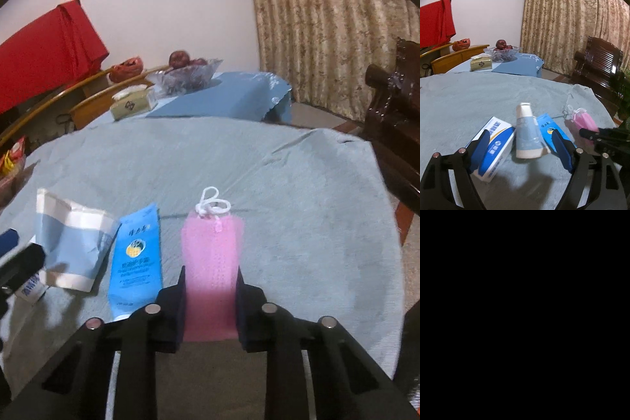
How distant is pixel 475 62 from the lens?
0.429 meters

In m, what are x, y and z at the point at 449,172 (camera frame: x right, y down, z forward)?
(-0.133, 0.119, 0.105)

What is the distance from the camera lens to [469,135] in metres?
0.175

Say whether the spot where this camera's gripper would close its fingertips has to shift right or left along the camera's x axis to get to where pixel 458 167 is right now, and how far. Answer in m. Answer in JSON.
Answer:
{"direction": "left", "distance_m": 0.042}

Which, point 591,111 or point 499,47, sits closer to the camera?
point 591,111

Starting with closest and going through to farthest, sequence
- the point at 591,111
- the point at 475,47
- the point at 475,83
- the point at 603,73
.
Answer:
the point at 591,111, the point at 475,83, the point at 475,47, the point at 603,73

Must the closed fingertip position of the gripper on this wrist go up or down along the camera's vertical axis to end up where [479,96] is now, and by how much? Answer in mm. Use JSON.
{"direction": "up", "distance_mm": 63}

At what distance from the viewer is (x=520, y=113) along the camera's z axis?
133mm

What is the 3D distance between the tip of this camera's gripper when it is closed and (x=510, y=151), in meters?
0.051

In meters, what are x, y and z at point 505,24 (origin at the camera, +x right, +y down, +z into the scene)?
(-0.376, -1.696, 1.546)

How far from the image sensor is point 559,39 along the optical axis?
64.50 inches

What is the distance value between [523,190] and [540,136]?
0.090 m

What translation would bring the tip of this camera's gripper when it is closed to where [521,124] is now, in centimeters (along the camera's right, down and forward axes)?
(0.1, -1.1, 0.0)

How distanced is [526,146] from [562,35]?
2.198 metres

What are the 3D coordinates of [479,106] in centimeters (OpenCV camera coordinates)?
(-12.0, 0.3, 24.7)

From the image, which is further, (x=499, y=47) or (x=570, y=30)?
(x=570, y=30)

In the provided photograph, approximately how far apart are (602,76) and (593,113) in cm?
155.7

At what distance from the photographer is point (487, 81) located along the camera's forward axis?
1.159 ft

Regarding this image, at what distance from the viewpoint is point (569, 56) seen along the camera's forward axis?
5.668 feet

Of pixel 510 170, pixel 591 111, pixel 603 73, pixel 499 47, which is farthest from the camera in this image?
pixel 603 73

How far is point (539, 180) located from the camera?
122 mm

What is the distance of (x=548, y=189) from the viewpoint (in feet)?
0.357

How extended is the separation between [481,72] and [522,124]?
0.396 metres

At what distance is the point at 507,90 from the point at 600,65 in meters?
1.711

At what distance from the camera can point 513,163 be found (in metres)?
0.144

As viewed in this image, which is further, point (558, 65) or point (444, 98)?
point (558, 65)

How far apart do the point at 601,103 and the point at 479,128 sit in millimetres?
387
